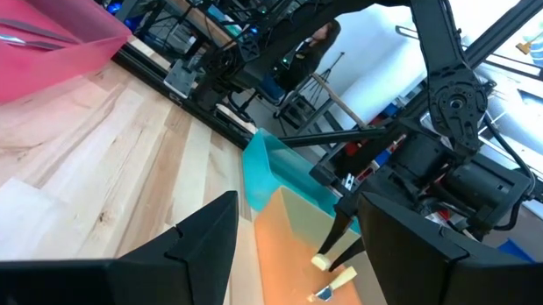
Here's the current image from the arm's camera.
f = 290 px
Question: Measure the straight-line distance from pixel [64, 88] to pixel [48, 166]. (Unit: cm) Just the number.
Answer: 13.7

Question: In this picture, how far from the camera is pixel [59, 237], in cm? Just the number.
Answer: 21.7

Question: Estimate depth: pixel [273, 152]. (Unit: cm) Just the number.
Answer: 61.3

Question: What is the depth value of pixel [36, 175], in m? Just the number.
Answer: 0.240

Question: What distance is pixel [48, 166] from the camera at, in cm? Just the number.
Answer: 25.4

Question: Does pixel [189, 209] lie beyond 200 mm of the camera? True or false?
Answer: true

